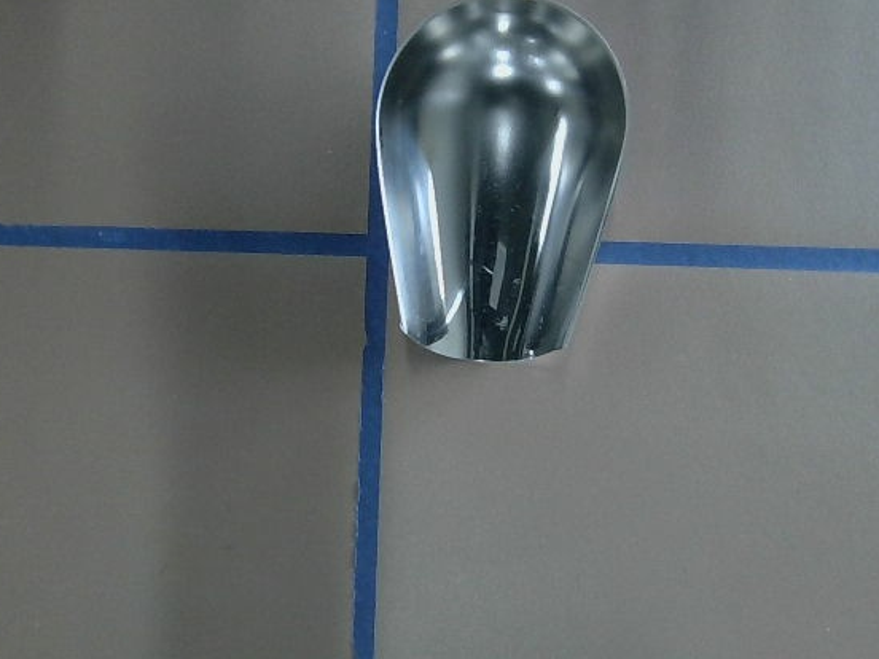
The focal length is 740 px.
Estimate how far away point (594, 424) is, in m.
0.325
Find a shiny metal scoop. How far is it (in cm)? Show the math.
Position in the image: (500, 124)
Edge pixels: (378, 136), (623, 136)
Span in the image = 623 - 378 = 245 px
Physical span ≈ 9.5 cm
Depth = focal length * physical span / span in the image = 740 * 9.5 / 245 = 28.7 cm
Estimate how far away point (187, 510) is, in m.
0.334
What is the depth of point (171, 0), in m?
0.333
